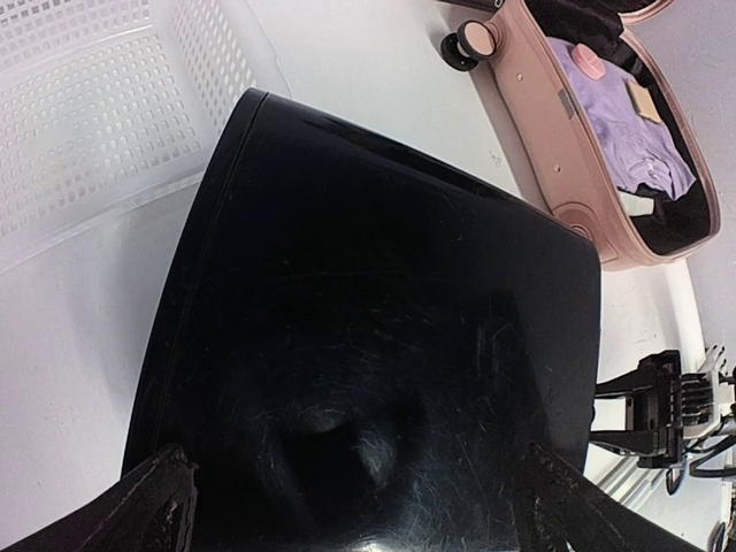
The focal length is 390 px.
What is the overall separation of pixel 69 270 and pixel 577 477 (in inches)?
12.77

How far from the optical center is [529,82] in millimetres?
388

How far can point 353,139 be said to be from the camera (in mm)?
141

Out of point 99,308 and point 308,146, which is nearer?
point 308,146

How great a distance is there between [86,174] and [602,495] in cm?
36.0

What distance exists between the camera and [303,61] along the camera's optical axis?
362 millimetres

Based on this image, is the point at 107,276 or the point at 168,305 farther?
the point at 107,276

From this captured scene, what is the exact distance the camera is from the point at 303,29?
1.219ft

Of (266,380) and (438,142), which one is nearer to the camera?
(266,380)

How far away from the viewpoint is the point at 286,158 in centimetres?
12.8

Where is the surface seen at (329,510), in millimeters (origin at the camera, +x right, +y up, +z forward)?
(-9, -75, 108)

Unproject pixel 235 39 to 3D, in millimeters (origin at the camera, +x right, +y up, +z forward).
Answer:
(-88, 165, 239)

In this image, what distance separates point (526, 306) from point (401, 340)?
0.060 m

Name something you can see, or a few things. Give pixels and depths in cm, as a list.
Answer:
- black box (380, 289): 13.0 cm

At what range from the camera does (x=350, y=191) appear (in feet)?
0.441

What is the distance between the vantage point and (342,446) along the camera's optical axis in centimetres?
11.4

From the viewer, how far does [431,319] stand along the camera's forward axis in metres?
0.135

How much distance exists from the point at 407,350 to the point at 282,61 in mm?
338
